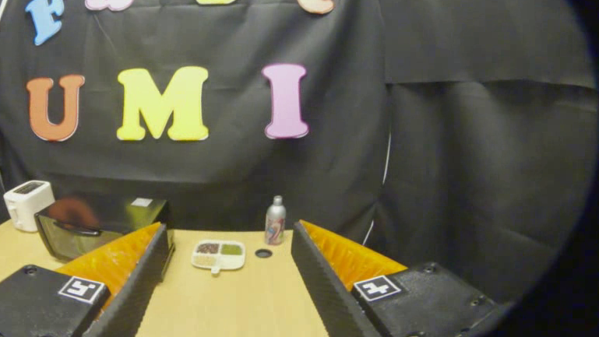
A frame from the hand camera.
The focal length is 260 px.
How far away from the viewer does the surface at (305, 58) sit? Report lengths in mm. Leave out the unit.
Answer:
837
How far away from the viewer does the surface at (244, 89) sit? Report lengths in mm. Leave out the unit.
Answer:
817
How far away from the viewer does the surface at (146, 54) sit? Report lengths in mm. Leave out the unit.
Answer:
709
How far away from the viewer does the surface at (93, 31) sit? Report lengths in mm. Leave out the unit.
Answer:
570
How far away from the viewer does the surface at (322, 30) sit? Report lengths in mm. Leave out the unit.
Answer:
833
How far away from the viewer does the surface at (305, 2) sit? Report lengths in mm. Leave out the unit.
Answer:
808
